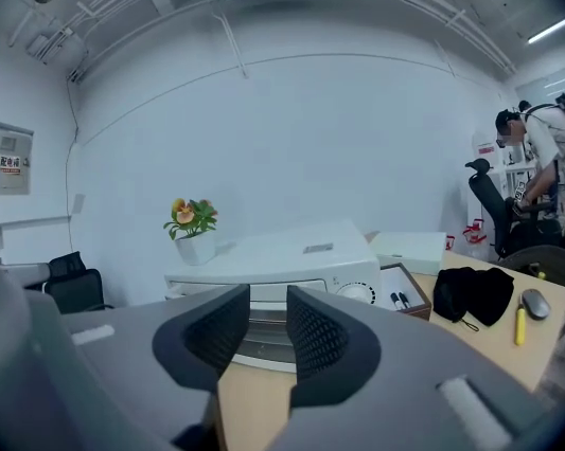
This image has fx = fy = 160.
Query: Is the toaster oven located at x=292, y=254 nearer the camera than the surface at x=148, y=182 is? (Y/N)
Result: Y
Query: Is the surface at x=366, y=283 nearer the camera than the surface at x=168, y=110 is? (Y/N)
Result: Y
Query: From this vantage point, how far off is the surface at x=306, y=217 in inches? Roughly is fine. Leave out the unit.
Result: 39
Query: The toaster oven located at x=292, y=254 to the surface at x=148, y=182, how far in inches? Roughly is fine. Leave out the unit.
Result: 46
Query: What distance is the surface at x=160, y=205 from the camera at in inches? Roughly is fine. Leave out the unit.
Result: 36
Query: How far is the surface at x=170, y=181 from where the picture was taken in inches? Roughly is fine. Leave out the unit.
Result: 35
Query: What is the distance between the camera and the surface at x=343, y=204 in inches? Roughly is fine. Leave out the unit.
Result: 39
